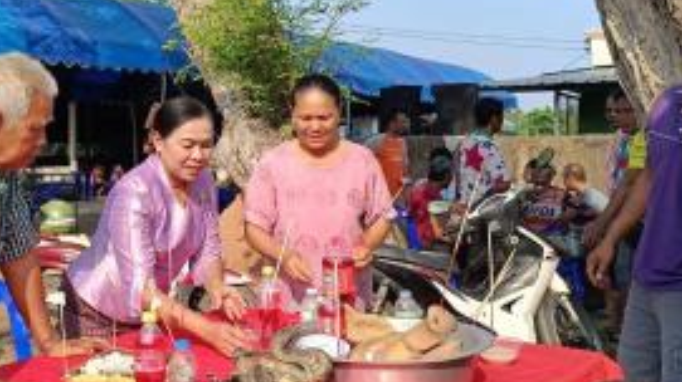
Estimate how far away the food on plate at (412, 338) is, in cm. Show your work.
Edges: (350, 338), (457, 330)
True size ≈ 23.1 cm
Size in pixels = √((457 - 350)² + (338 - 330)²) = 107 px
Focal length ≈ 1000 px
Distance = focal length · true size / size in pixels = 1000 · 23.1 / 107 = 215.9 cm
